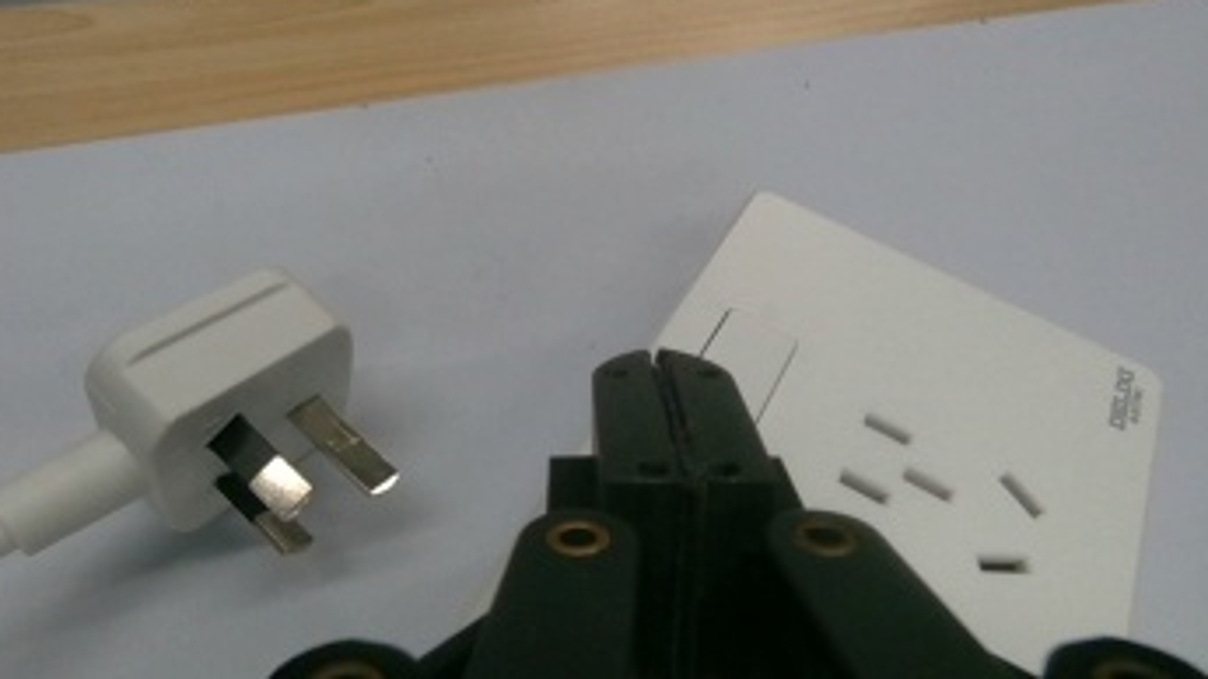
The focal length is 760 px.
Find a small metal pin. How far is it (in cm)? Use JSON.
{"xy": [323, 425], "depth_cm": 12.6}
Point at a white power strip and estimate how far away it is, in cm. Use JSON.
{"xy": [957, 425], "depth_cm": 12.9}
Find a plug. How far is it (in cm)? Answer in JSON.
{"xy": [215, 386], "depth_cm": 10.7}
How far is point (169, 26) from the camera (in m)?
0.240
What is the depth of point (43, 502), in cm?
10.3
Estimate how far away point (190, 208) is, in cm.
17.2
